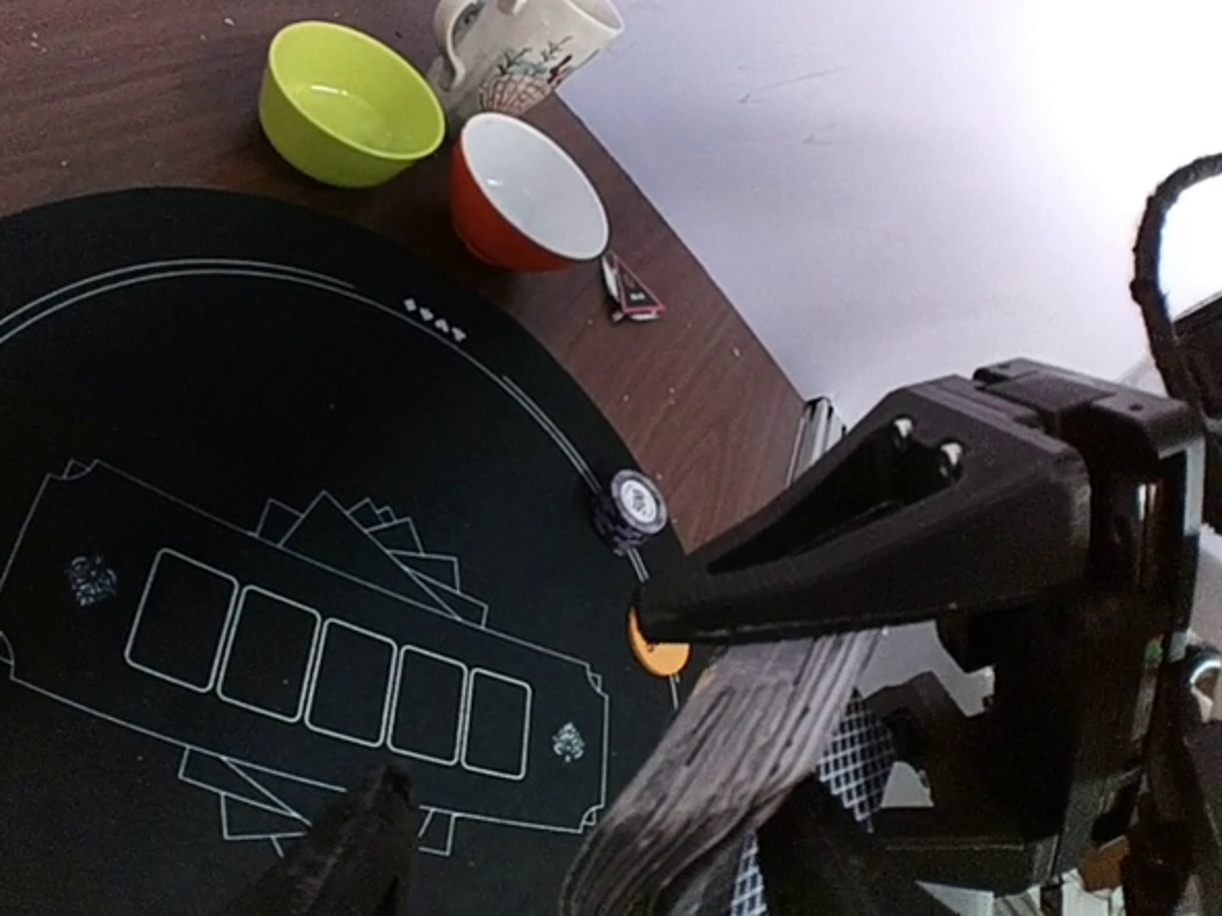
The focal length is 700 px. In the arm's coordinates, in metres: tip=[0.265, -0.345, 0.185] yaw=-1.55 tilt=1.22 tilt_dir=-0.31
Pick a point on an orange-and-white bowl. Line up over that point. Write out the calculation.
Orange-and-white bowl: pixel (499, 214)
Spot straight below the gripper: (586, 796)
Offset right in the picture ≈ 0.033 m, ignoring height (the point only appears left of the landing spot because of the viewpoint)
Offset up in the picture ≈ 0.307 m
Picture right, in the arm's axes = (cos(yaw), sin(yaw)) = (cos(-1.55), sin(-1.55)) = (0.021, -1.000)
Picture up, in the arm's axes = (-sin(yaw), cos(yaw)) = (1.000, 0.021)
Move = offset right × picture right + offset up × picture up = 0.033 × (0.021, -1.000) + 0.307 × (1.000, 0.021) = (0.308, -0.027) m
Target = tip + move = (0.265, -0.345) + (0.308, -0.027) = (0.573, -0.372) m
Distance to move = √(0.308² + (-0.027)²) = 0.309 m
Lined up already (within 0.02 m)? 0.309 ≥ 0.02, so no
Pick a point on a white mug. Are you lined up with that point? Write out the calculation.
White mug: pixel (522, 27)
Spot straight below the gripper: (586, 796)
Offset right in the picture ≈ -0.005 m
Offset up in the picture ≈ 0.433 m
Picture right, in the arm's axes = (cos(yaw), sin(yaw)) = (cos(-1.55), sin(-1.55)) = (0.021, -1.000)
Picture up, in the arm's axes = (-sin(yaw), cos(yaw)) = (1.000, 0.021)
Move = offset right × picture right + offset up × picture up = -0.005 × (0.021, -1.000) + 0.433 × (1.000, 0.021) = (0.433, 0.014) m
Target = tip + move = (0.265, -0.345) + (0.433, 0.014) = (0.698, -0.331) m
Distance to move = √(0.433² + 0.014²) = 0.433 m
Lined up (within 0.02 m)? 0.433 ≥ 0.02, so no
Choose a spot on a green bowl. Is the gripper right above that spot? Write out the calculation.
Green bowl: pixel (342, 108)
Spot straight below the gripper: (586, 796)
Offset right in the picture ≈ -0.070 m
Offset up in the picture ≈ 0.371 m
Picture right, in the arm's axes = (cos(yaw), sin(yaw)) = (cos(-1.55), sin(-1.55)) = (0.021, -1.000)
Picture up, in the arm's axes = (-sin(yaw), cos(yaw)) = (1.000, 0.021)
Move = offset right × picture right + offset up × picture up = -0.070 × (0.021, -1.000) + 0.371 × (1.000, 0.021) = (0.370, 0.078) m
Target = tip + move = (0.265, -0.345) + (0.370, 0.078) = (0.635, -0.267) m
Distance to move = √(0.370² + 0.078²) = 0.378 m
Lined up (within 0.02 m)? 0.378 ≥ 0.02, so no
